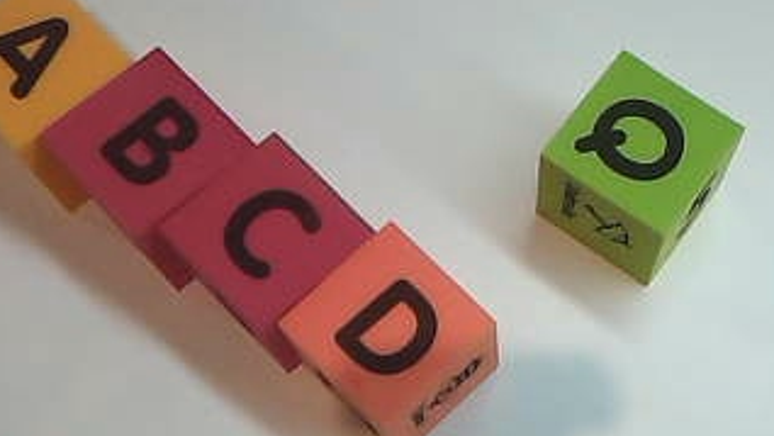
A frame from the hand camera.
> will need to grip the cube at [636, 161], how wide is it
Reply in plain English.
Measured across, the cube at [636, 161] comes to 5.4 cm.
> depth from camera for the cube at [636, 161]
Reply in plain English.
The camera is separated from the cube at [636, 161] by 37.5 cm.
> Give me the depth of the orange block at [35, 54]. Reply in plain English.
The depth of the orange block at [35, 54] is 37.6 cm.
